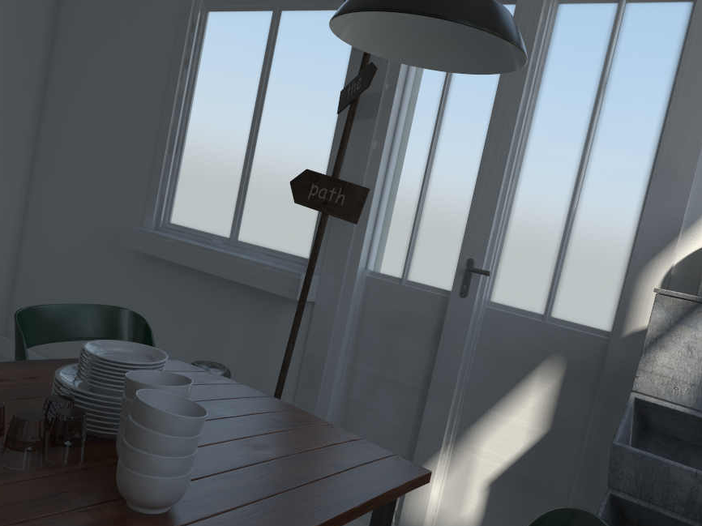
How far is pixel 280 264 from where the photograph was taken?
385 cm

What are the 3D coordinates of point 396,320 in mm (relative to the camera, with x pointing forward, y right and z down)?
(3445, 219, 277)

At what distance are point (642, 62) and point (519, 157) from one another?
59 cm

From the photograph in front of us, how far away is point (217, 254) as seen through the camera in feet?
12.8

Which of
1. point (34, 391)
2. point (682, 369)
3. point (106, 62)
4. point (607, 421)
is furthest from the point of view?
point (106, 62)

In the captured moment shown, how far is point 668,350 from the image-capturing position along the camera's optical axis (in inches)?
82.5

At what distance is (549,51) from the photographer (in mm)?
3126

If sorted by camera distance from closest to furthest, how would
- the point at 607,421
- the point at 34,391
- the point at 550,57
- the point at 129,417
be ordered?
the point at 129,417, the point at 34,391, the point at 607,421, the point at 550,57

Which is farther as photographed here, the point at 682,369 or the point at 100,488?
the point at 682,369

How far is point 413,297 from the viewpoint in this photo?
11.2ft

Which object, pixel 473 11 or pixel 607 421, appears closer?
pixel 473 11

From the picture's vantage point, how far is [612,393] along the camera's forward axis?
278 centimetres

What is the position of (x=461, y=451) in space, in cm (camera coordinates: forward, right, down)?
(320, 49, 84)

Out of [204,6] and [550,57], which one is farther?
[204,6]

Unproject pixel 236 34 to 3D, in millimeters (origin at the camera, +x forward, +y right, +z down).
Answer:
(4256, -673, -1338)

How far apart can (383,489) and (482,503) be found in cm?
159

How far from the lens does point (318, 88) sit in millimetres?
3858

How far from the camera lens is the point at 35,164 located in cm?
532

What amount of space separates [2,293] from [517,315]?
4036 mm

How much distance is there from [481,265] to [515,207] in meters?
0.29

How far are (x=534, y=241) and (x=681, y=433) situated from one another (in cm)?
111

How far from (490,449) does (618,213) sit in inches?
44.4

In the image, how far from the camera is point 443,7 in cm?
206
